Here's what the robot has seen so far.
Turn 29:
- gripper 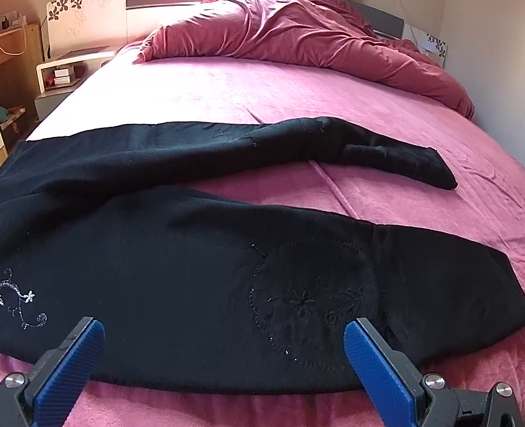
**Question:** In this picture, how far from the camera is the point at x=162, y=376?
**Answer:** Looking through the camera, the point at x=162, y=376 is about 7.1 inches away.

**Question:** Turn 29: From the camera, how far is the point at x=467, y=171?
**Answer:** In camera coordinates, the point at x=467, y=171 has a depth of 22.4 inches.

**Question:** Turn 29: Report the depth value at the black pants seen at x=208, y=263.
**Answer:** The range from the camera to the black pants seen at x=208, y=263 is 10.3 inches.

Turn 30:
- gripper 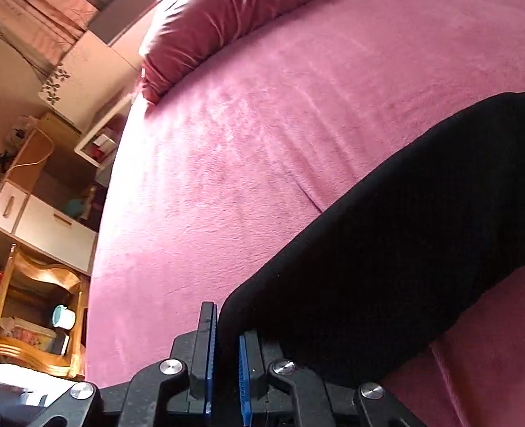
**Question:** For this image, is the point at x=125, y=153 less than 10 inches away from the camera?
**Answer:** No.

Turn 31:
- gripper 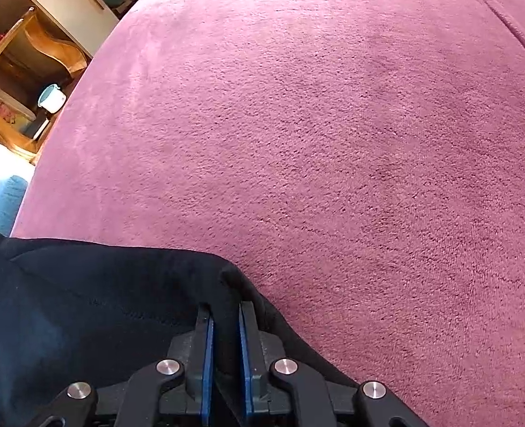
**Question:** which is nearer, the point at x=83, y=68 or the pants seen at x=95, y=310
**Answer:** Checking the point at x=83, y=68 against the pants seen at x=95, y=310, the one with less depth is the pants seen at x=95, y=310.

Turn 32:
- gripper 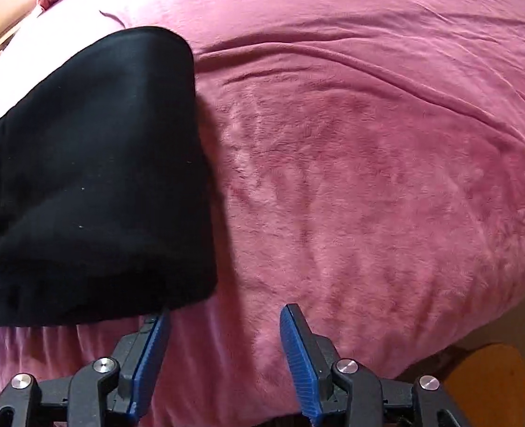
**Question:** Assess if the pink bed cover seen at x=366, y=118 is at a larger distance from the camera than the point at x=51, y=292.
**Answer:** Yes.

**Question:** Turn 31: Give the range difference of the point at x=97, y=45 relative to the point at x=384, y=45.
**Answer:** Relative to the point at x=384, y=45, the point at x=97, y=45 is further back by 34.0 inches.

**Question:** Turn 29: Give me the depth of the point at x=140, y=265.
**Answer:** From the lens, the point at x=140, y=265 is about 9.7 inches away.

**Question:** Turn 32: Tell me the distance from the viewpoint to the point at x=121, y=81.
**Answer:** The z-distance from the camera to the point at x=121, y=81 is 5.6 inches.

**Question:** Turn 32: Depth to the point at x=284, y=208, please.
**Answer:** The point at x=284, y=208 sits 5.4 inches from the camera.

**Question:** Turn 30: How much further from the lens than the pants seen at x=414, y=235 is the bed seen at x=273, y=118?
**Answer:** With the pants seen at x=414, y=235 set to zero depth, the bed seen at x=273, y=118 sits at 11.1 inches.

